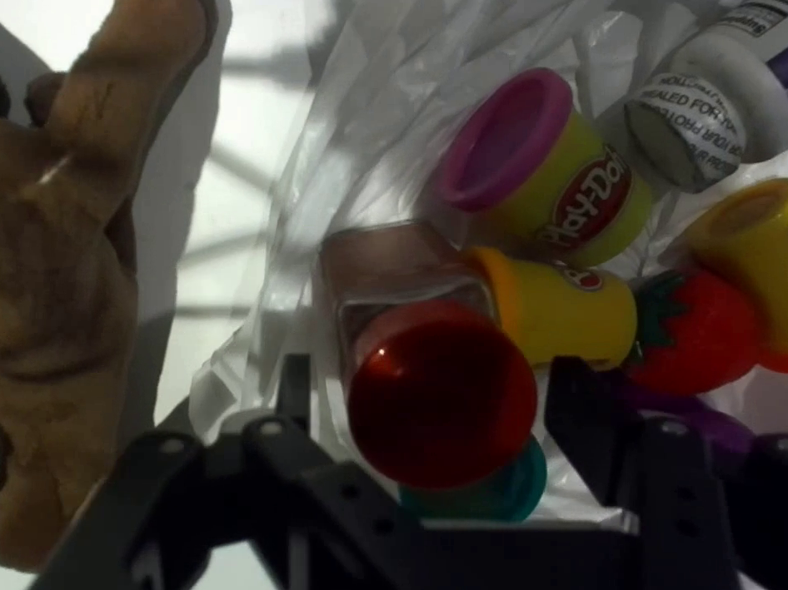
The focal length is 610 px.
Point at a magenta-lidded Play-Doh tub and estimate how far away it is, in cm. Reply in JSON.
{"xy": [551, 174], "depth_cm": 18.3}
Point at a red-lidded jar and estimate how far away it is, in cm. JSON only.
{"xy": [434, 366], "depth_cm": 14.2}
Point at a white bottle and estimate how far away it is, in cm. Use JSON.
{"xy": [742, 91], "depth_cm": 18.1}
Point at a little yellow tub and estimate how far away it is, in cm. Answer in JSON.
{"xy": [580, 320], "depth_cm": 20.3}
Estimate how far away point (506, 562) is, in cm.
8.8
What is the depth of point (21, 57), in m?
0.21
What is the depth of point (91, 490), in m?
0.21
